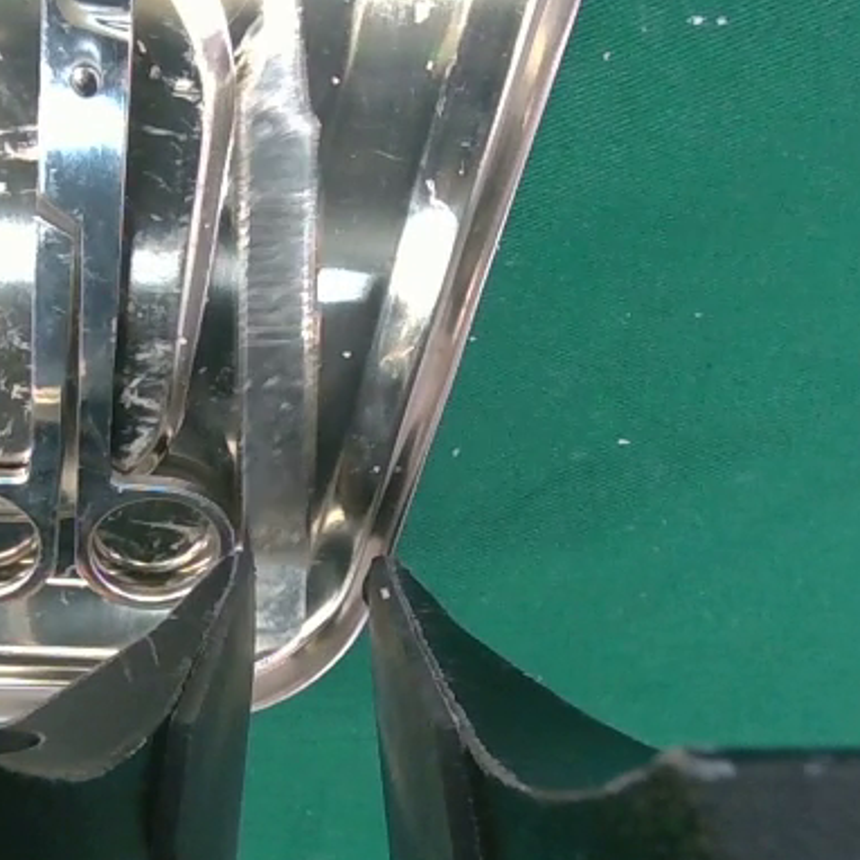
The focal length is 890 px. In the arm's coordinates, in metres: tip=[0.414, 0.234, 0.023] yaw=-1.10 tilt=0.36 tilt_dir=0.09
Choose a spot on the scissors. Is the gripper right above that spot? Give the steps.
Scissors: pixel (86, 34)
Where the gripper would land: (307, 570)
Offset right in the picture ≈ -0.025 m
Offset up in the picture ≈ 0.082 m
Picture right, in the arm's axes = (cos(yaw), sin(yaw)) = (cos(-1.10), sin(-1.10)) = (0.454, -0.891)
Picture up, in the arm's axes = (-sin(yaw), cos(yaw)) = (0.891, 0.454)
Move = offset right · picture right + offset up · picture up = -0.025 · (0.454, -0.891) + 0.082 · (0.891, 0.454) = (0.062, 0.060) m
Goal = tip + move = (0.414, 0.234) + (0.062, 0.060) = (0.476, 0.294) m
Length of the move = √(0.062² + 0.060²) = 0.086 m
Lined up (within 0.02 m)? 0.086 ≥ 0.02, so no
